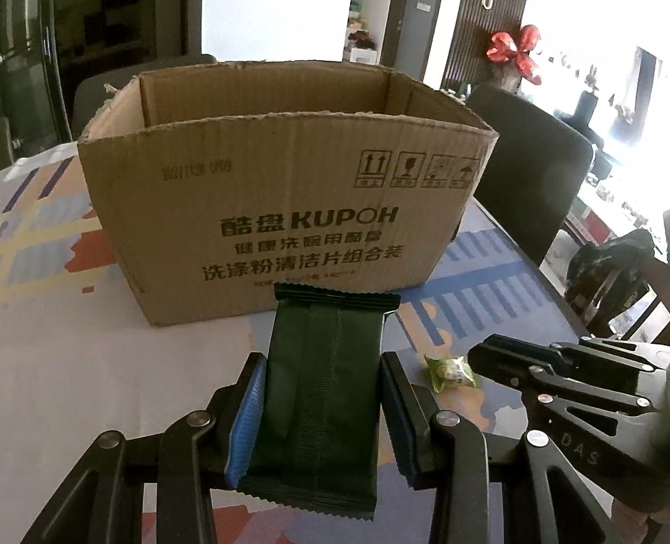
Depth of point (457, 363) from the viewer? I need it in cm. 20.5
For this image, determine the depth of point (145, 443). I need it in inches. 2.6
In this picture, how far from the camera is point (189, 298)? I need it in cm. 18.8
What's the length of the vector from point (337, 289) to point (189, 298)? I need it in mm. 106
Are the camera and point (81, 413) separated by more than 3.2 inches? Yes
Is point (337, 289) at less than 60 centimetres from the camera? Yes
